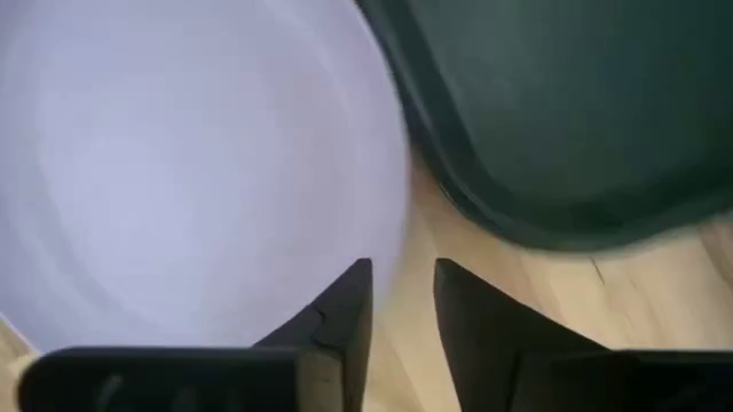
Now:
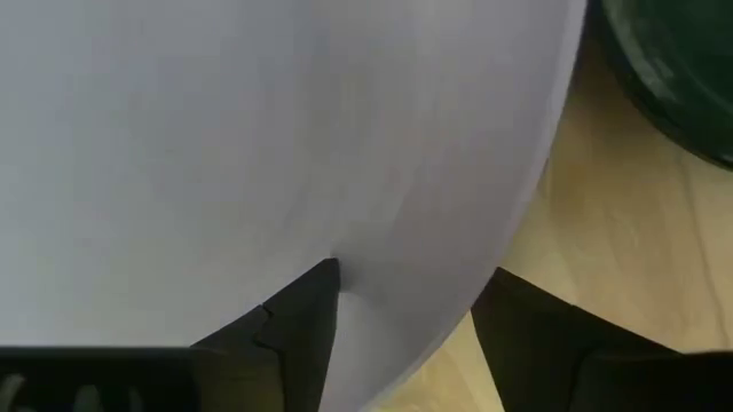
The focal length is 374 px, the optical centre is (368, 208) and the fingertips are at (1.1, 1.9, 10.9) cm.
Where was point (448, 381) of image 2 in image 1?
[397, 374]
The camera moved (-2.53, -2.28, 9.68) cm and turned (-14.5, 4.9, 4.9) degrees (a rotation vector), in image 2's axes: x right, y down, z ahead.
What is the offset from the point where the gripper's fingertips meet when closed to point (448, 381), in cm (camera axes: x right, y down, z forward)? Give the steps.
Same point in image 1: (397, 374)
Lens distortion: small
Without the rotation = (397, 374) rotated by (14.5, -4.9, -4.9) degrees = (373, 268)
Disparity in y = 268 - 381 = -113 px
Pixels from centre = 268 - 208 = 60 px
Depth = (focal length * move down - pixels from centre * move ahead) / disparity = (374 * (-2.28) - 60 * 9.68) / (-113) = (-852.72 - 580.8) / (-113) = -1433.52 / (-113) = 12.7 cm
Right of the camera = (x - centre x) * depth / focal length = (448 - 368) * 12.7 / 374 = 2.7 cm
Down from the camera = (y - centre y) * depth / focal length = (381 - 208) * 12.7 / 374 = 5.9 cm
Offset = (right, down, depth) - fingertips = (2.7, 5.9, 12.7) - (1.1, 1.9, 10.9) = (1.6, 4.0, 1.8) cm
If I closed now, would that point be between the fingertips? no
